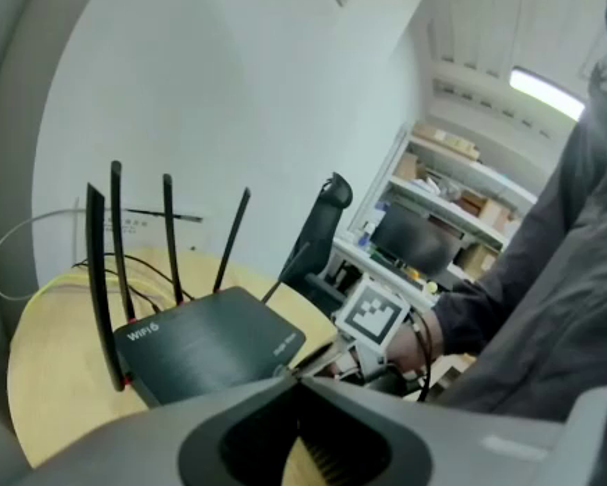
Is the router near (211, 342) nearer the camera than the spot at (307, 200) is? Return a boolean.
true
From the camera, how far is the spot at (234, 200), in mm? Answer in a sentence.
From where the picture was taken, the spot at (234, 200) is about 607 mm away.
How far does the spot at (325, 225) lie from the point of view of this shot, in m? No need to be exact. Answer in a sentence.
Looking through the camera, the spot at (325, 225) is about 1.24 m away.
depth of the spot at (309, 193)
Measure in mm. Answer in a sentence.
From the viewpoint of this photo, the spot at (309, 193) is 880 mm away.
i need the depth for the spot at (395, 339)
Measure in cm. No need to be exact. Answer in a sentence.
The estimated depth of the spot at (395, 339) from the camera is 21 cm.
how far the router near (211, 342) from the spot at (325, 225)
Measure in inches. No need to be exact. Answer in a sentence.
Taking depth into account, the router near (211, 342) and the spot at (325, 225) are 42 in apart.
